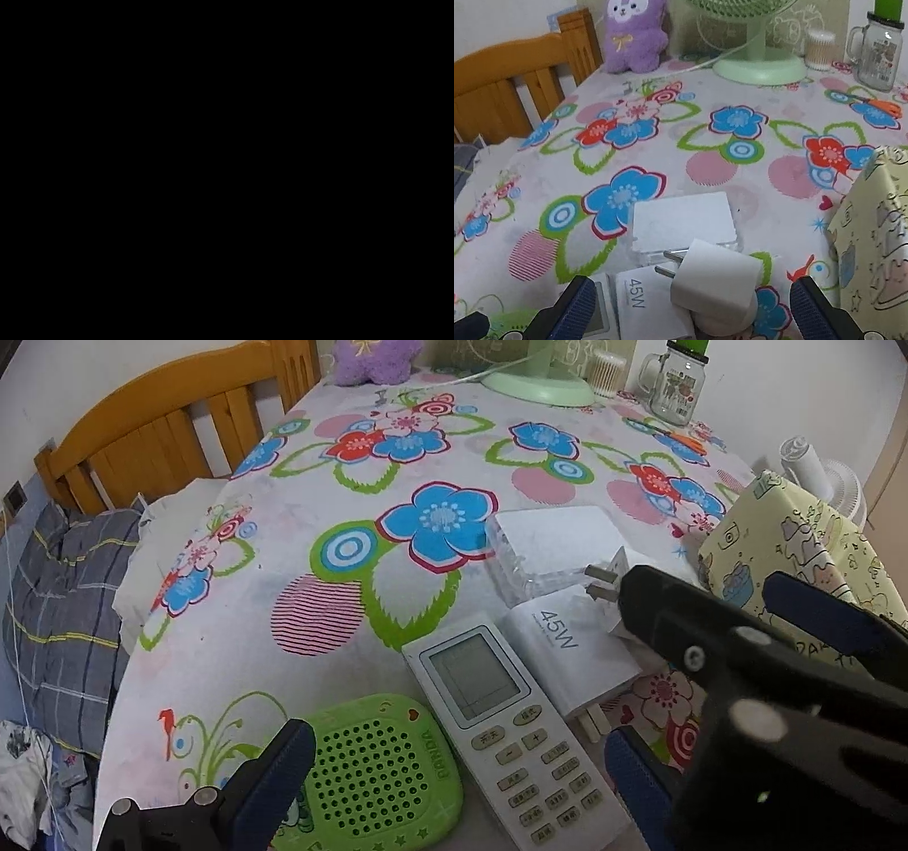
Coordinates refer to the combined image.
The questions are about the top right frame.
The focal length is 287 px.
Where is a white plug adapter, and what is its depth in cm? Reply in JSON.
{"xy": [716, 287], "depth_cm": 15.5}
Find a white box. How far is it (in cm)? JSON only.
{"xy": [683, 223], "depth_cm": 21.5}
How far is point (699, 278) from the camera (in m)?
0.159
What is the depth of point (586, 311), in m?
0.102
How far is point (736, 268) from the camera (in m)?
0.163
